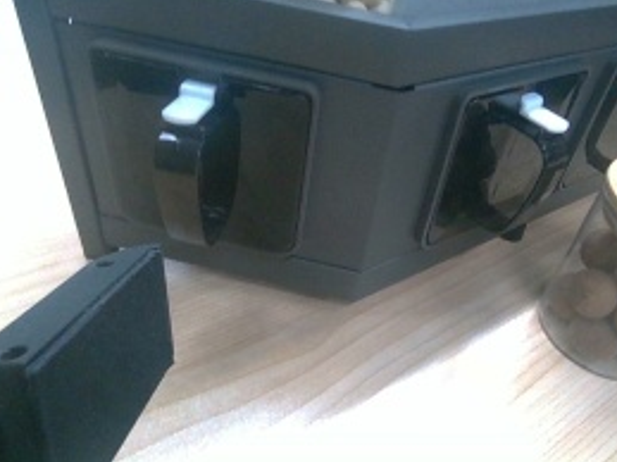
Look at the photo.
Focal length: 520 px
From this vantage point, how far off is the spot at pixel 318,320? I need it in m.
~0.239 m

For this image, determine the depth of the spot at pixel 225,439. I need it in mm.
~193 mm

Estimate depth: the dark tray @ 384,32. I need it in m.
~0.156 m

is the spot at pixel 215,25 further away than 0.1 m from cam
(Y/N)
Y

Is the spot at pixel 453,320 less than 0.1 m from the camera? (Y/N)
N

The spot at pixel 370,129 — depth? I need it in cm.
~17.8 cm

